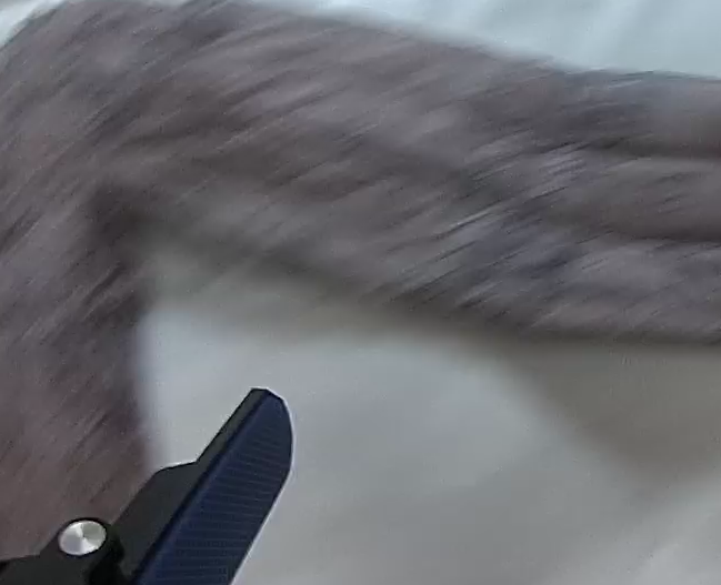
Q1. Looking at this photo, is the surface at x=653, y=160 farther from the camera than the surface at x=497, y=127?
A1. no

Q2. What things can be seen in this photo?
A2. A blurry brownish-grey fuzzy material, a pale surface, and a dark gripper finger with a round silver screw.

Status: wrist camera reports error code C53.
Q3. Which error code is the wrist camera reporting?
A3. The wrist camera is reporting error code C53.

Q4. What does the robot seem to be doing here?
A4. It seems to be handling or moving over a soft, fuzzy piece of material, though the blur makes the exact task unclear.

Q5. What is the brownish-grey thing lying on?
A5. A pale, whitish surface

